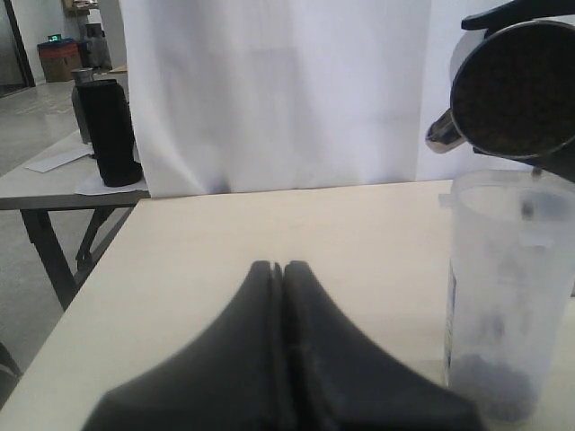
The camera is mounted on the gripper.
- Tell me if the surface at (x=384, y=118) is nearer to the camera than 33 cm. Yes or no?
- no
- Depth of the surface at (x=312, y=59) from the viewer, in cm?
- From the lens, the surface at (x=312, y=59) is about 62.2 cm away.
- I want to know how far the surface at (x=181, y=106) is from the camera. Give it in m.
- The distance between the lens and the surface at (x=181, y=106) is 0.665 m.
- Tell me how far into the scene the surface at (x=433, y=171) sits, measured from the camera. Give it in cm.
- Measured from the camera, the surface at (x=433, y=171) is 70.6 cm away.
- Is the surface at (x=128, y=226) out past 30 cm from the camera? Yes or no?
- yes
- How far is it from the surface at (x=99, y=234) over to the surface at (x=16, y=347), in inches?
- The 3D distance between the surface at (x=99, y=234) and the surface at (x=16, y=347) comes to 25.7 in.
